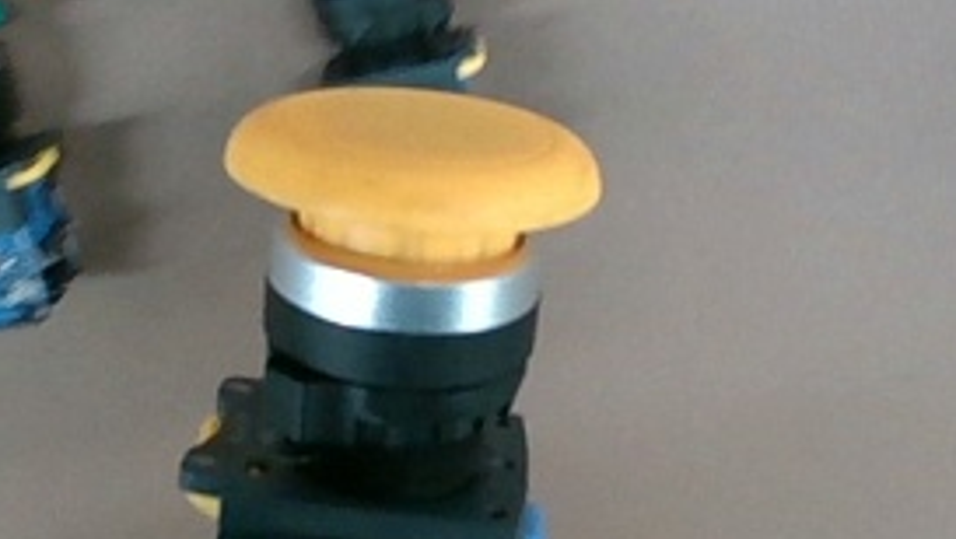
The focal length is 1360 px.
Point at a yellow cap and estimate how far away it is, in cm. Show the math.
Location: (390, 173)
Opposite edges: (232, 176), (597, 176)
Span in the image = 597 - 232 = 365 px
Real span ≈ 3.7 cm
Distance = focal length · real span / span in the image = 1360 · 3.7 / 365 = 13.8 cm
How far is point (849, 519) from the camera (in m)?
0.370
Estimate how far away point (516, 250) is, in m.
0.141
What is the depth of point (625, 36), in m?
0.332
